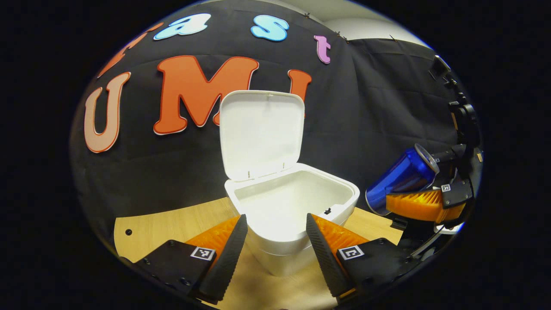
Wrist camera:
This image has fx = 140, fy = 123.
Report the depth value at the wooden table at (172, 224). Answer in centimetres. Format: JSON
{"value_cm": 39.2}
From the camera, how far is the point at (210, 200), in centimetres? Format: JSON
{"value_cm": 54.4}
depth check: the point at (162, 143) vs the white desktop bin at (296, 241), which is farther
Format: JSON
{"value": "point at (162, 143)"}
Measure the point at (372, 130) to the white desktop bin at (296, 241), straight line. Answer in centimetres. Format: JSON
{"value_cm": 80.8}
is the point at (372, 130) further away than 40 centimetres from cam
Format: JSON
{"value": true}
